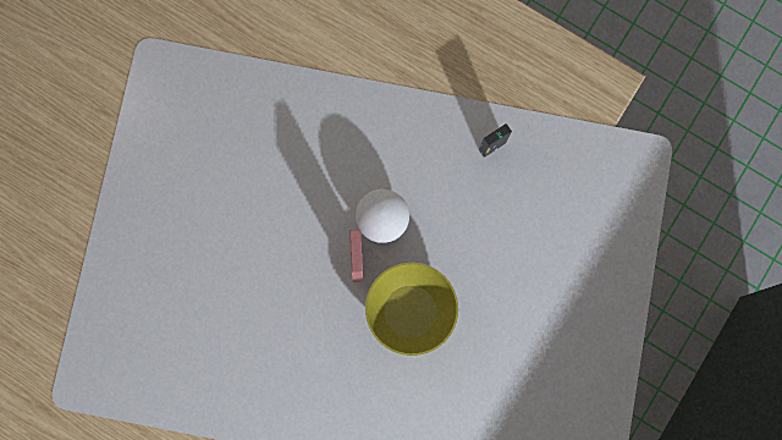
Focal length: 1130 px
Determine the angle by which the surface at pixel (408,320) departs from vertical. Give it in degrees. 90
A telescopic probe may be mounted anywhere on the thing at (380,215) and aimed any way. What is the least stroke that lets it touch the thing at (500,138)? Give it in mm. 103
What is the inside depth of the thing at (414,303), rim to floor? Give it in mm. 33
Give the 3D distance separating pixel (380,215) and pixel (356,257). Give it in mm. 57
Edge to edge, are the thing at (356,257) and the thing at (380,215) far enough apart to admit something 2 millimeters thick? yes
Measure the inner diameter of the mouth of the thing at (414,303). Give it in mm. 92
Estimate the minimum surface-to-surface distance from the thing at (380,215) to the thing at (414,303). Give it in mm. 28
